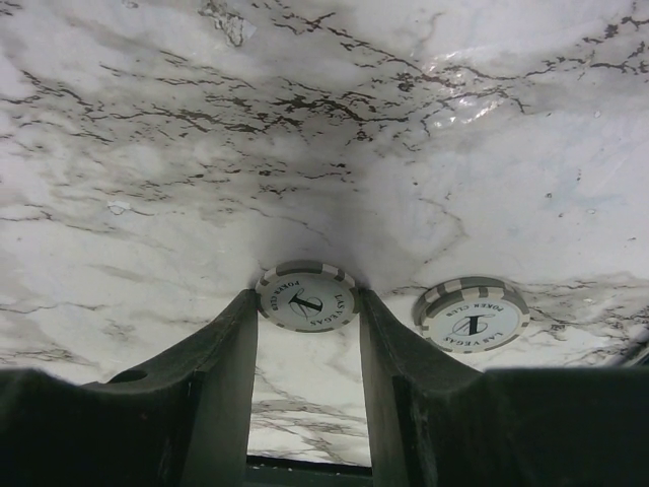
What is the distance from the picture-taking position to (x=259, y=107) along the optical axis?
0.330 feet

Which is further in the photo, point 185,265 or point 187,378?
point 185,265

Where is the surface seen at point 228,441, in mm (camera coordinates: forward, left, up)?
(90, 22, -44)

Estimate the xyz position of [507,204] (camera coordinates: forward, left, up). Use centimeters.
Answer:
(11.9, -5.4, 1.2)

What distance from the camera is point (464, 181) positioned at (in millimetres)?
114

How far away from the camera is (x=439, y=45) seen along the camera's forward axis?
89mm

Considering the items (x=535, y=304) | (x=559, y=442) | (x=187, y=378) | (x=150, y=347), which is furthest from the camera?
(x=150, y=347)

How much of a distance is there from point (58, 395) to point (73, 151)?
95mm

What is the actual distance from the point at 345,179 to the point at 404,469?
75 millimetres

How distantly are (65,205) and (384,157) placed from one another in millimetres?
101

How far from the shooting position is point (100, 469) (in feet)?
0.151

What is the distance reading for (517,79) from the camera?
0.307ft

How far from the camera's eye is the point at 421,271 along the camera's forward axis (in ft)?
0.462

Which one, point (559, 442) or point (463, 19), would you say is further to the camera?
point (463, 19)

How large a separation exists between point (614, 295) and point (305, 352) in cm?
12.5

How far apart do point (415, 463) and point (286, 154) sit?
0.264ft

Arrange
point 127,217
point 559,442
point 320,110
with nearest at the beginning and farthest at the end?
point 559,442 → point 320,110 → point 127,217

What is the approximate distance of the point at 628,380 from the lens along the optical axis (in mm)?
33

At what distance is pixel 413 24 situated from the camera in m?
0.086

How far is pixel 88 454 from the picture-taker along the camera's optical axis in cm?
4.4

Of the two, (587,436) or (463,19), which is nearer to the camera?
(587,436)

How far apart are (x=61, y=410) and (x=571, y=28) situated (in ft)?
0.367

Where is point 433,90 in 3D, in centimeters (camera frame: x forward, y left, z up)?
(9.6, -2.6, 3.8)
